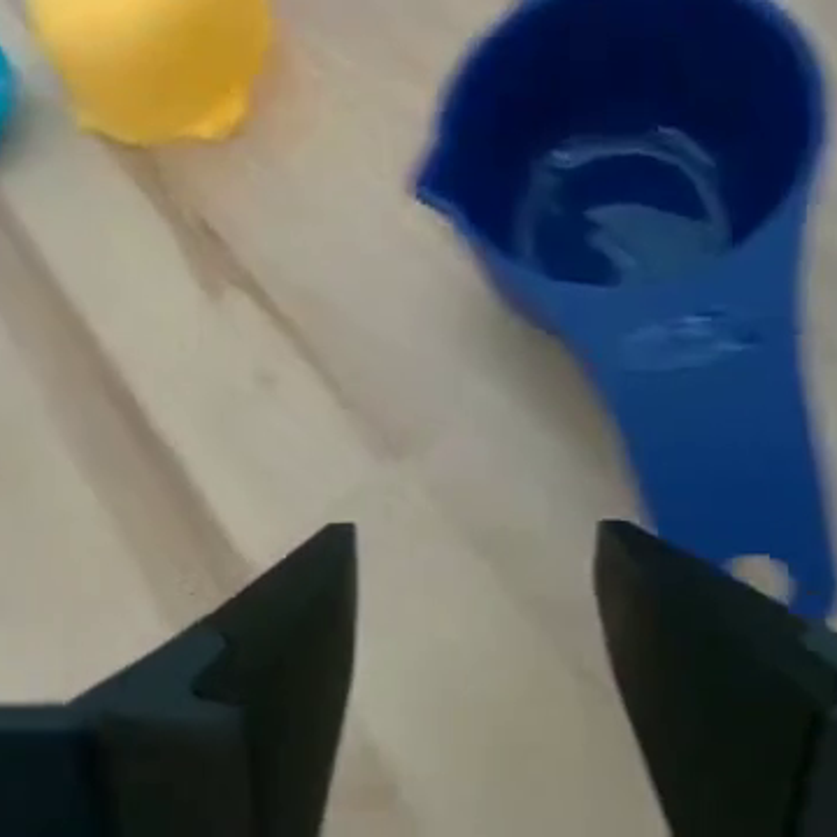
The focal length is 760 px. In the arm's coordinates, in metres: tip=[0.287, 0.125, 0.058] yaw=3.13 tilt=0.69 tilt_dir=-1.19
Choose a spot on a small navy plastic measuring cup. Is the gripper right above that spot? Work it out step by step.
Small navy plastic measuring cup: at (617, 175)
Spot straight below the gripper: (533, 581)
Gap right in the picture ~ 0.025 m
Gap up in the picture ~ 0.095 m
Picture right, in the arm's axes = (cos(yaw), sin(yaw)) = (cos(3.13), sin(3.13)) = (-1.000, 0.012)
Picture up, in the arm's axes = (-sin(yaw), cos(yaw)) = (-0.012, -1.000)
Move = gap right * picture right + gap up * picture up = 0.025 * (-1.000, 0.012) + 0.095 * (-0.012, -1.000) = (-0.026, -0.095) m
New position = tip + move = (0.287, 0.125) + (-0.026, -0.095) = (0.261, 0.030) m
Distance to move = sqrt((-0.026)**2 + (-0.095)**2) = 0.098 m
Lined up (within 0.02 m)? 0.098 >= 0.02, so no
